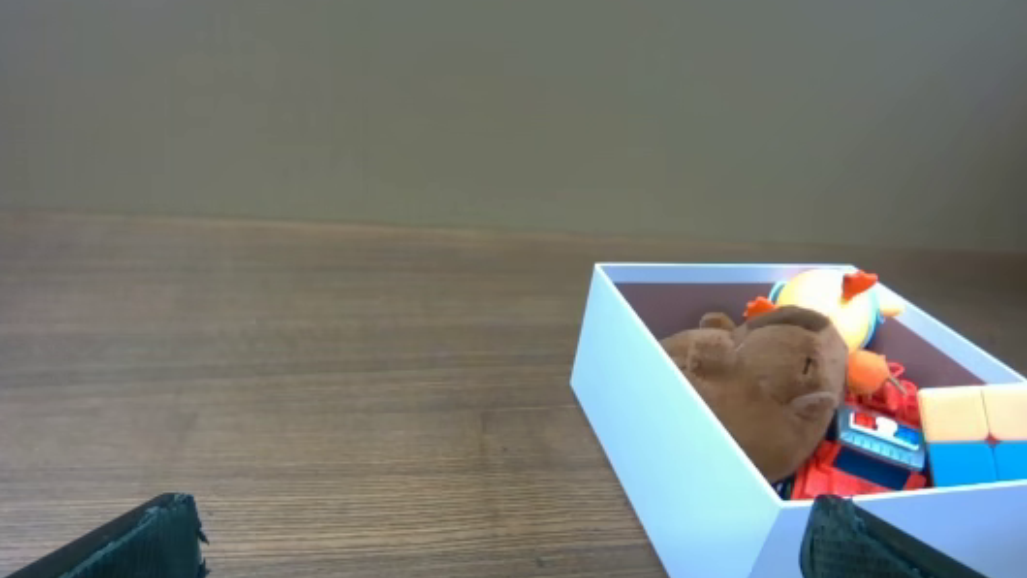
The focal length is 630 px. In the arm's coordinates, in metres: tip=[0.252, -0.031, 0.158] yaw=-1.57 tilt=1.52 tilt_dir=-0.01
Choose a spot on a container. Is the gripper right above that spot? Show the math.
Container: pixel (679, 456)
Where the gripper would land: below the image
Offset right in the image ≈ 0.094 m
Offset up in the image ≈ 0.148 m
Image right, in the arm's axes = (cos(yaw), sin(yaw)) = (cos(-1.57), sin(-1.57)) = (0.001, -1.000)
Image up, in the arm's axes = (-sin(yaw), cos(yaw)) = (1.000, 0.001)
Move = offset right × image right + offset up × image up = 0.094 × (0.001, -1.000) + 0.148 × (1.000, 0.001) = (0.148, -0.094) m
New position = tip + move = (0.252, -0.031) + (0.148, -0.094) = (0.400, -0.125) m
Length of the move = √(0.148² + (-0.094)²) = 0.175 m
Lined up (within 0.02 m)? 0.175 ≥ 0.02, so no
